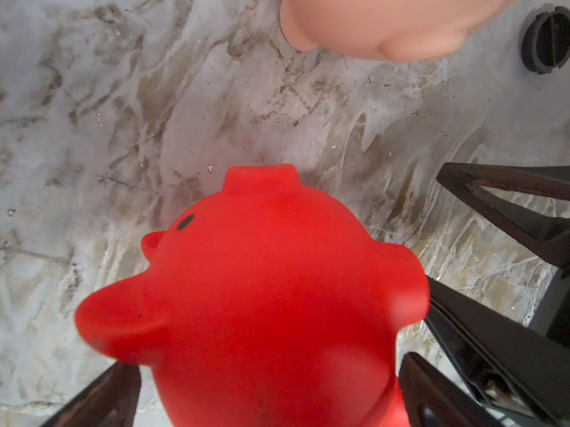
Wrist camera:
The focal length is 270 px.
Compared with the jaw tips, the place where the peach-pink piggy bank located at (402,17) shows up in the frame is higher.
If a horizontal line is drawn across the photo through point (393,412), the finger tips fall above it.
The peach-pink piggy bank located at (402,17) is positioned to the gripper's right.
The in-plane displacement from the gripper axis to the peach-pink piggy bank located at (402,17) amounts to 0.04 meters right and 0.10 meters up.
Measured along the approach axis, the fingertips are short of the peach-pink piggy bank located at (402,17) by 0.04 meters.
